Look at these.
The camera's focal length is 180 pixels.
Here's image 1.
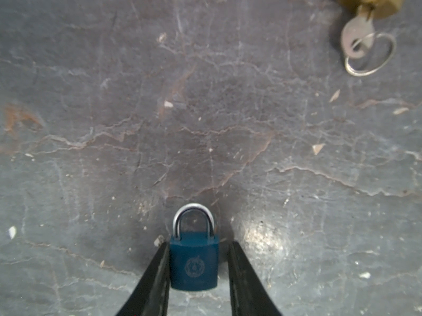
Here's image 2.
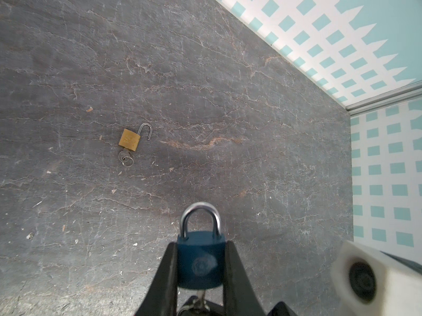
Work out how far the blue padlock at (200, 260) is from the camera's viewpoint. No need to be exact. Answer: 0.08m
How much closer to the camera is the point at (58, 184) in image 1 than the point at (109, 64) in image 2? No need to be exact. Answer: 0.17m
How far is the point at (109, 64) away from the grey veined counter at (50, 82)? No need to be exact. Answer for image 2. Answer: 0.08m
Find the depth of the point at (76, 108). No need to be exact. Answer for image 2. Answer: 0.23m
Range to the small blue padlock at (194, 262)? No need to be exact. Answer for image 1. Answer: 0.09m
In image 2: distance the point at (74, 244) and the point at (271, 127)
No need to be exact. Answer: 0.41m
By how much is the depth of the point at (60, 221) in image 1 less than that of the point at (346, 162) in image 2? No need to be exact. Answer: 0.50m
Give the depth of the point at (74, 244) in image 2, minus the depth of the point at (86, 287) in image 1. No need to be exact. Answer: 0.11m
